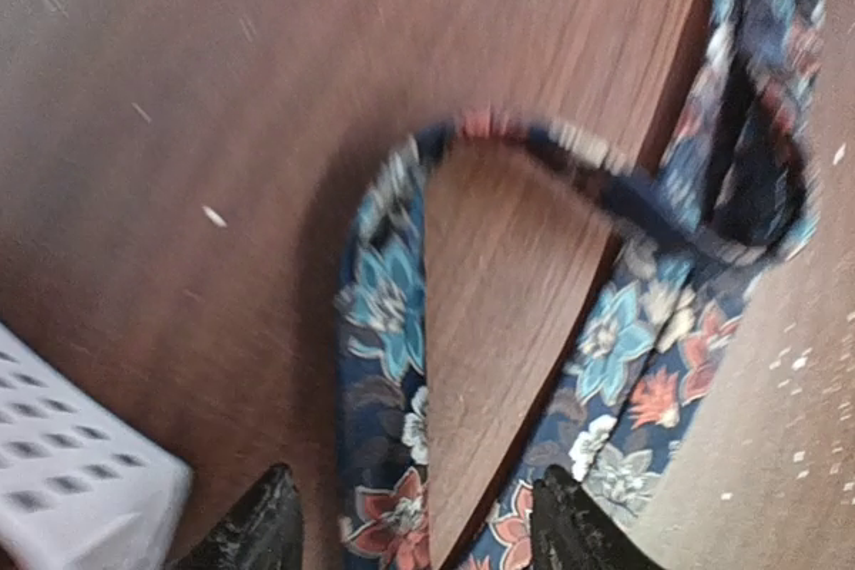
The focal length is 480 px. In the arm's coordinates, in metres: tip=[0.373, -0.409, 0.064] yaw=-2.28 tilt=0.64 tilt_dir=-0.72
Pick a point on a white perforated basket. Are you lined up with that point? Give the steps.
White perforated basket: at (61, 483)
Spot straight below the gripper: (414, 454)
Offset right in the image ≈ -0.083 m
Offset up in the image ≈ -0.006 m
Image right, in the arm's axes = (cos(yaw), sin(yaw)) = (cos(-2.28), sin(-2.28)) = (-0.651, -0.759)
Image up, in the arm's axes = (-sin(yaw), cos(yaw)) = (0.759, -0.651)
Move = offset right · image right + offset up · image up = -0.083 · (-0.651, -0.759) + (-0.006) · (0.759, -0.651) = (0.049, 0.067) m
Target = tip + move = (0.373, -0.409) + (0.049, 0.067) = (0.422, -0.342) m
Length of the move = √(0.049² + 0.067²) = 0.083 m
Lined up (within 0.02 m)? 0.083 ≥ 0.02, so no
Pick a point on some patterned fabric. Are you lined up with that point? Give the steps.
Patterned fabric: at (727, 207)
Spot straight below the gripper: (414, 454)
Offset right in the image ≈ 0.116 m
Offset up in the image ≈ 0.078 m
Image right, in the arm's axes = (cos(yaw), sin(yaw)) = (cos(-2.28), sin(-2.28)) = (-0.651, -0.759)
Image up, in the arm's axes = (-sin(yaw), cos(yaw)) = (0.759, -0.651)
Move = offset right · image right + offset up · image up = 0.116 · (-0.651, -0.759) + 0.078 · (0.759, -0.651) = (-0.016, -0.139) m
Target = tip + move = (0.373, -0.409) + (-0.016, -0.139) = (0.357, -0.548) m
Length of the move = √((-0.016)² + (-0.139)²) = 0.140 m
Lined up (within 0.02 m)? 0.140 ≥ 0.02, so no
